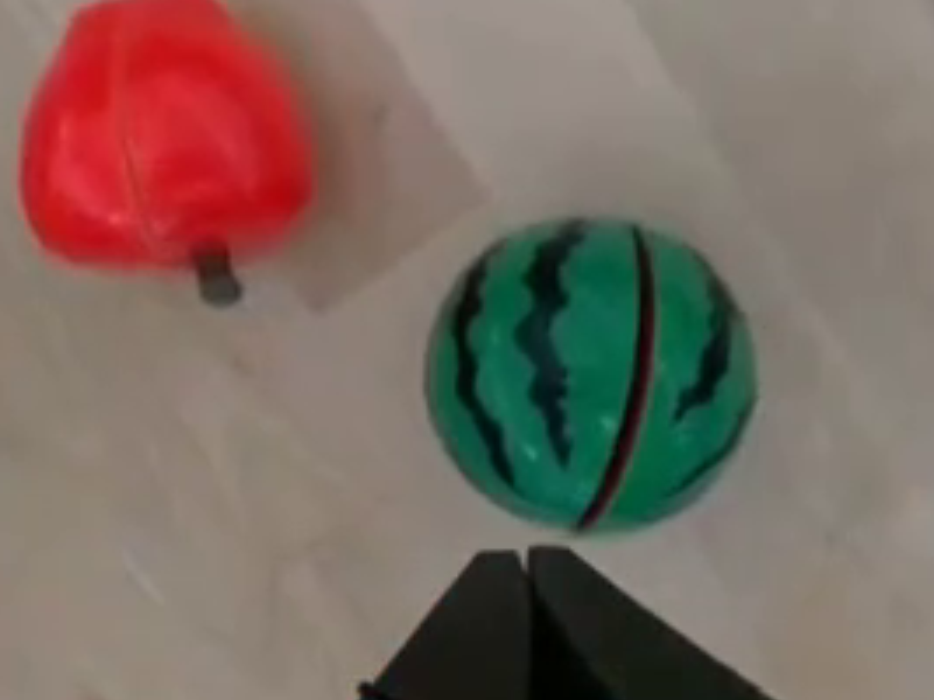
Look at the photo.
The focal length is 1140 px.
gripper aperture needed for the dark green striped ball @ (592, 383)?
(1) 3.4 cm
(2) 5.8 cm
2
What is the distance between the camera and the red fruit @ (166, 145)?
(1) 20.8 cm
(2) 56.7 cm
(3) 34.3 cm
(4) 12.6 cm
1
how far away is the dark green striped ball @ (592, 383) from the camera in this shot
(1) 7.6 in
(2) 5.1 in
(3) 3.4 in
1
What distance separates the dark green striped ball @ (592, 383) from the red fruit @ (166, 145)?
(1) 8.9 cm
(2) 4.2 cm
1
